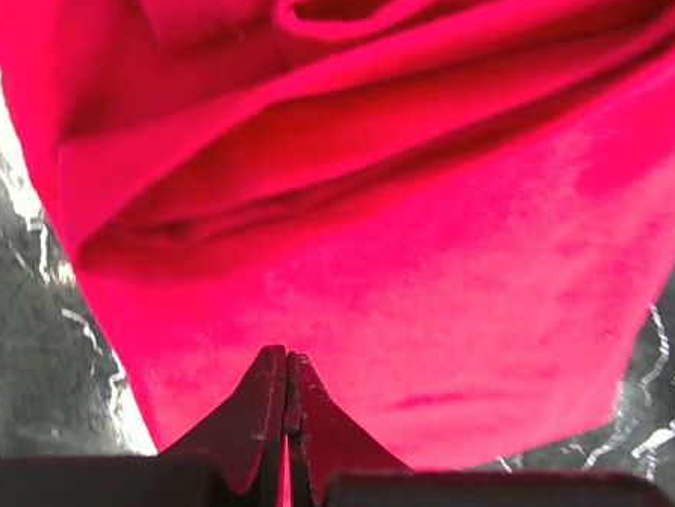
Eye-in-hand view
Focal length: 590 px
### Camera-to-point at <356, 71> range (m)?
0.125 m

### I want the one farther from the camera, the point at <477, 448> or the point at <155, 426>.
The point at <477, 448>

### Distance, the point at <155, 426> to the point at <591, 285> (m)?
0.146 m

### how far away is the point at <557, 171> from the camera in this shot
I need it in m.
0.167 m

